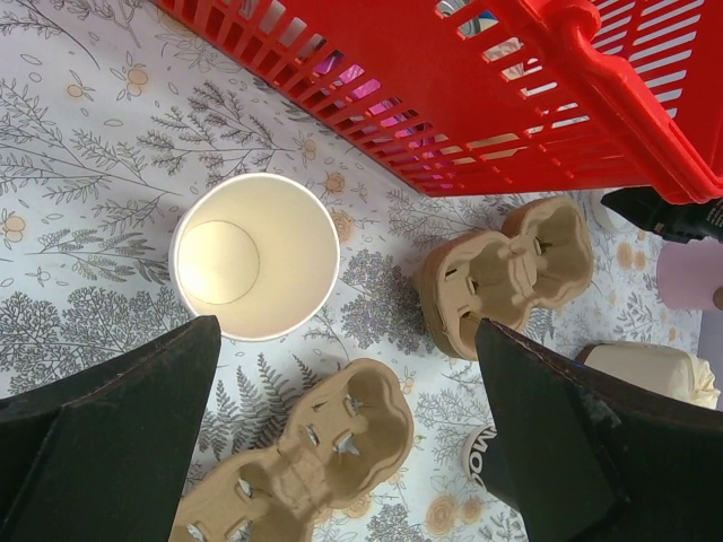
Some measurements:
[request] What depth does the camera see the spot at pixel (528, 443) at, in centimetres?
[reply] 10.6 cm
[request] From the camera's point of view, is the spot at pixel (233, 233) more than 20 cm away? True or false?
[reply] True
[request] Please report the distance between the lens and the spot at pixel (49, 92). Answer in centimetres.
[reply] 29.0 cm
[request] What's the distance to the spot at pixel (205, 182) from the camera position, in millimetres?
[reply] 338 mm
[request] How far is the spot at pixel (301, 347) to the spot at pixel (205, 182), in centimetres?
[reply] 15.3 cm
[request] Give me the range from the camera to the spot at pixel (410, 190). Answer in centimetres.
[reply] 43.5 cm
